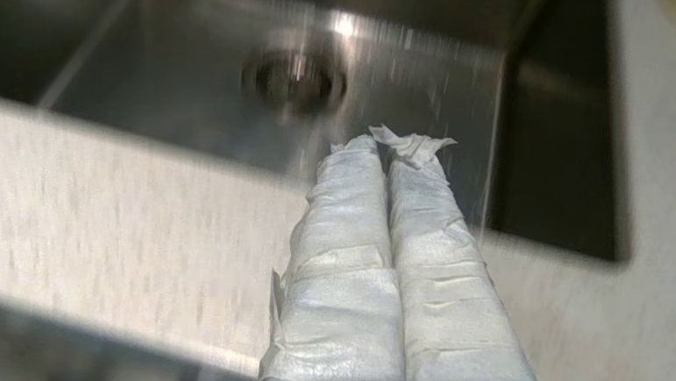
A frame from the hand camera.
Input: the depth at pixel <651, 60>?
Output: Approximately 39.0 centimeters.
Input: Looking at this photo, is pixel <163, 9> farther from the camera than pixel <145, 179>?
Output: Yes.
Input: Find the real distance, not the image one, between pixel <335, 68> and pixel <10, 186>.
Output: Approximately 43.4 centimeters.
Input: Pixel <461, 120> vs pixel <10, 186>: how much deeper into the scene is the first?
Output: Approximately 35.0 centimeters.
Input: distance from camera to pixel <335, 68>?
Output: Approximately 65.6 centimeters.
